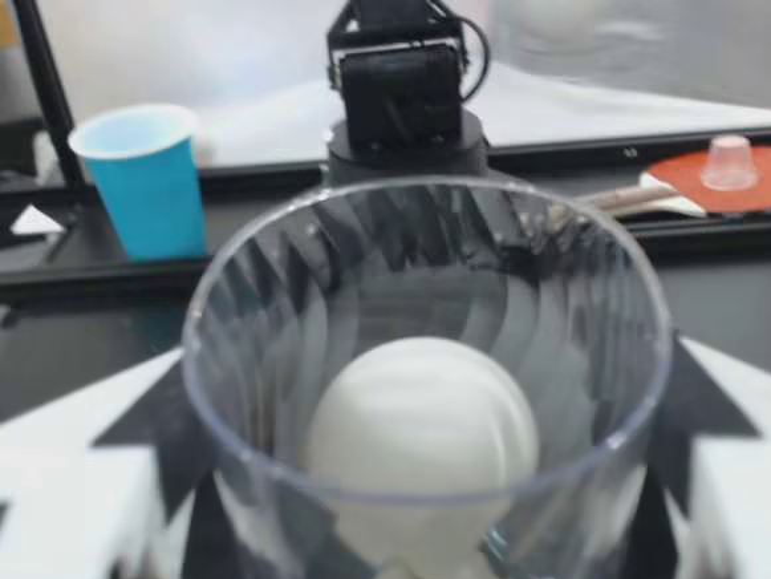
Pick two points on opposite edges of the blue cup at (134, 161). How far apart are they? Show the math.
Real size ≈ 11.8 cm
Edges: (130, 107), (142, 259)
Apparent size = √((142 − 130)² + (259 − 107)²) = 152 px
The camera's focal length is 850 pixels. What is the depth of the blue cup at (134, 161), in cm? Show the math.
Depth = focal length × real size / apparent size = 850 × 11.8 / 152 = 66.0 cm
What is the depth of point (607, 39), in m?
0.921
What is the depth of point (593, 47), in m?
0.931
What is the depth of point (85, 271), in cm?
64.8
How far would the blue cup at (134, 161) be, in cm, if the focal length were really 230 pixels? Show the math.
Depth = focal length × real size / apparent size = 230 × 11.8 / 152 = 17.9 cm
